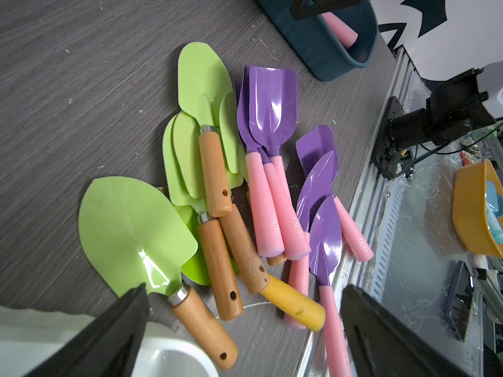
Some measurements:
Relative to the gripper's fingertips, which is farther away, the dark teal storage box at 309,35 or the brown handle at 229,305? Answer in JSON.
Answer:
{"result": "dark teal storage box"}
Which of the pink handle at 269,242 and the purple shovel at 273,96 is the more distant one from the gripper's fingertips? Answer in JSON.
Answer:
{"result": "purple shovel"}
